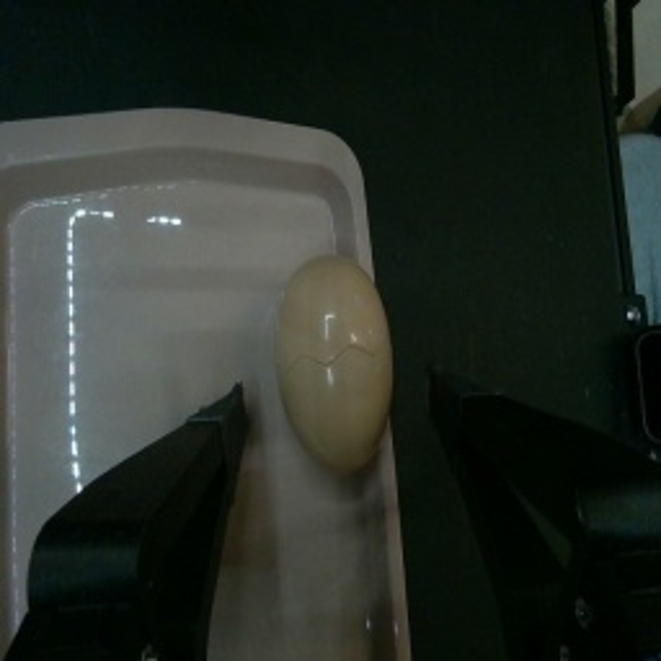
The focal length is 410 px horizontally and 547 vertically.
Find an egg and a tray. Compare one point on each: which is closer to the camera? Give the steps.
Egg: pixel (334, 360), depth ≈ 14.7 cm
Tray: pixel (130, 233), depth ≈ 16.8 cm
Depths: 14.7 < 16.8
Closer to the camera: egg
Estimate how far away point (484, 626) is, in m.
0.20
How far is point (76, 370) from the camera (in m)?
0.16
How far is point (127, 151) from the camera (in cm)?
16.4
